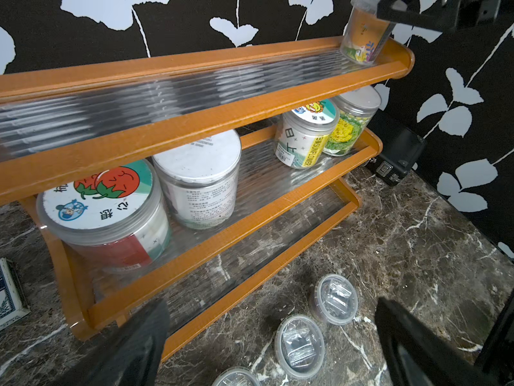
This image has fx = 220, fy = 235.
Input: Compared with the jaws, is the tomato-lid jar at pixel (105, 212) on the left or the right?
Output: Looks like left.
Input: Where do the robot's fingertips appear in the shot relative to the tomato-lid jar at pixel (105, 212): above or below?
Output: The robot's fingertips appear below the tomato-lid jar at pixel (105, 212) in the shot.
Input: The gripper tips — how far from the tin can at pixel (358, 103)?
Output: 0.306 m from the fingertips.
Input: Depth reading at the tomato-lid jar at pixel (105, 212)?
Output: Roughly 0.166 m from the viewpoint.
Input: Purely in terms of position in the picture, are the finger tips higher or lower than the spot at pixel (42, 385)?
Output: In the picture, the finger tips appear higher than the spot at pixel (42, 385).
